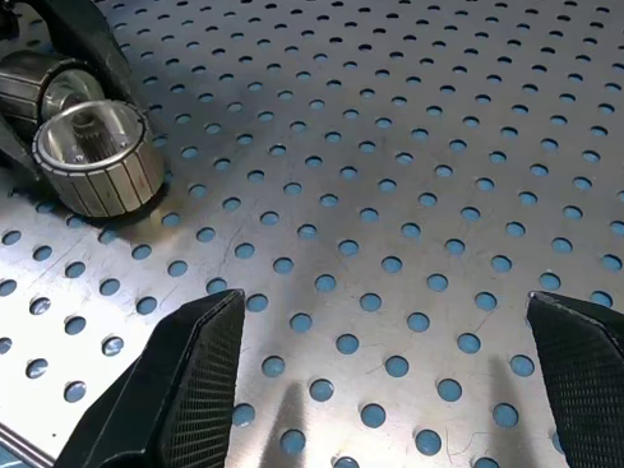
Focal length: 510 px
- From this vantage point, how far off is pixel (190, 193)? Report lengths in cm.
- About 19.1 cm.
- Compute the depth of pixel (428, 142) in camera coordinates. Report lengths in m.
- Roughly 0.201 m from the viewpoint.
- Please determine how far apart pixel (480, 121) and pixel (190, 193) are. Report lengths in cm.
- Somewhere around 12.1 cm.
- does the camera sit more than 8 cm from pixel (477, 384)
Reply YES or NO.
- YES.
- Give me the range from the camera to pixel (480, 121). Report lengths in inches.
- Around 8.2 in.
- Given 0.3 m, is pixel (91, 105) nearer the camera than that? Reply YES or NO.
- YES.
